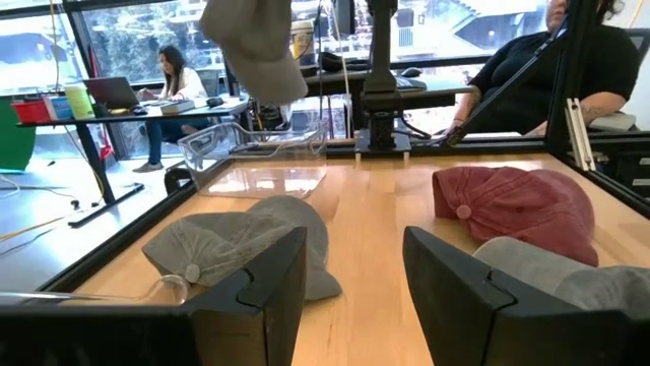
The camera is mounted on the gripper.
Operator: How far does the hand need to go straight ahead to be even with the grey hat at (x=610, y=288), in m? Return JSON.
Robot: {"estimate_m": 0.114}
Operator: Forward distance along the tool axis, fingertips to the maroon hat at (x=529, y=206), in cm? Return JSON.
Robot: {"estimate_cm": 25.2}
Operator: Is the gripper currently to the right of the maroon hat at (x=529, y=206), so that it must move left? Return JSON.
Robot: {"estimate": false}
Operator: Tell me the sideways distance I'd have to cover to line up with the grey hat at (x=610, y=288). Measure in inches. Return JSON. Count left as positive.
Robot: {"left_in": -8.2}
